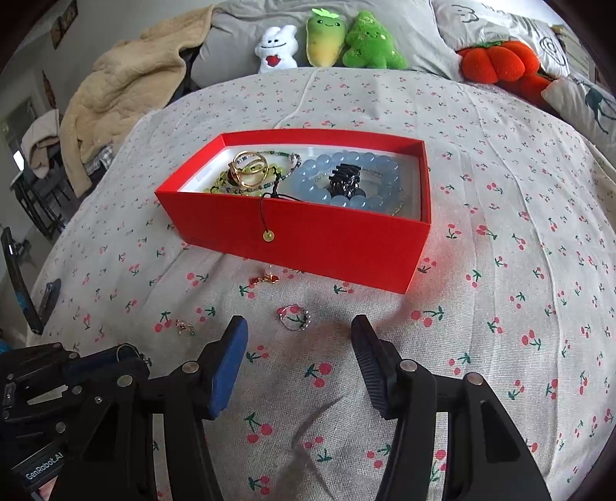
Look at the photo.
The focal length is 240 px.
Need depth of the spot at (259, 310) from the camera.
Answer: The depth is 14.2 centimetres.
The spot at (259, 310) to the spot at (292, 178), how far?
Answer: Approximately 8.7 centimetres.
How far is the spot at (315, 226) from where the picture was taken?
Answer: The depth is 11.6 centimetres.
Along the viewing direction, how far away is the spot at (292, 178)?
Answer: Somewhere near 15.0 centimetres.
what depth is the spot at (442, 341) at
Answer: I'd estimate 10.5 centimetres.
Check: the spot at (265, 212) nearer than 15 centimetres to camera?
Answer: Yes
